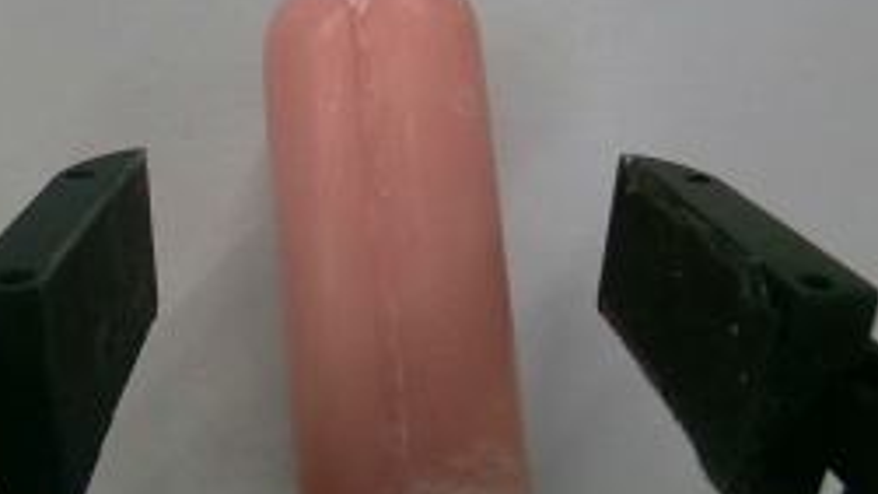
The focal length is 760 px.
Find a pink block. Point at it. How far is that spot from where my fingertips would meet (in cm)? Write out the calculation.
Where the fingertips would meet: at (366, 191), depth ≈ 10.8 cm
Pink block: at (407, 408), depth ≈ 9.1 cm
Forward = object depth - fingertip depth = 9.1 - 10.8 = -1.7 cm
Right of the fingertips ≈ 0.4 cm
Down from the fingertips ≈ 2.7 cm
Distance = sqrt(forward^2 + right^2 + down^2) = sqrt((-1.7)^2 + 0.4^2 + 2.7^2) = 3.2 cm
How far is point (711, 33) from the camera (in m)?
0.154
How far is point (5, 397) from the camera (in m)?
0.074
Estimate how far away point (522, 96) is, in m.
0.152
